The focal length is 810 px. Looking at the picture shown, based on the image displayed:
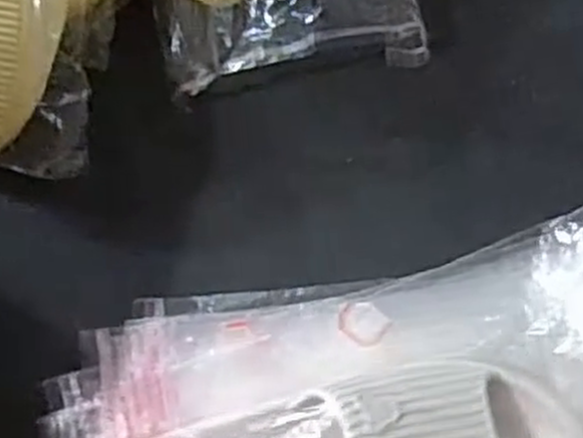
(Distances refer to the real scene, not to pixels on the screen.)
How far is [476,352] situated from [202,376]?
164mm

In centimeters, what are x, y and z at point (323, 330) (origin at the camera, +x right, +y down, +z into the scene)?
(2.1, 6.7, 49.9)

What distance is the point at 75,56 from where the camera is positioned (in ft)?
2.02

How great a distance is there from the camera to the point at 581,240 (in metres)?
0.49

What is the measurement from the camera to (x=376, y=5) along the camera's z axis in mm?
595

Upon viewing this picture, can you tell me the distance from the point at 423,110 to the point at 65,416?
1.018 ft

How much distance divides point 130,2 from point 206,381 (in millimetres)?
293

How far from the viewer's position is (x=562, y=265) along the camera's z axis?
1.625ft

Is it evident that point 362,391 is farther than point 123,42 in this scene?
No

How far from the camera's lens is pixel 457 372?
18.09 inches

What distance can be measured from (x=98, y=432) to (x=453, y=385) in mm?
205

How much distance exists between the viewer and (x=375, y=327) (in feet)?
1.64

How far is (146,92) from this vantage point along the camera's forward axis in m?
0.62

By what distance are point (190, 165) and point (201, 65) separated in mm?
73

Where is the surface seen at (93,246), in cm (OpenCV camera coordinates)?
(-13.3, 1.8, 60.6)

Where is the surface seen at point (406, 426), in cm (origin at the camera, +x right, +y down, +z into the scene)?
(6.3, 11.2, 43.7)

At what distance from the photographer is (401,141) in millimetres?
594

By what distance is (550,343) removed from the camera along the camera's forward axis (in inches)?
19.03

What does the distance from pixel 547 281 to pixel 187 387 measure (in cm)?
22.7
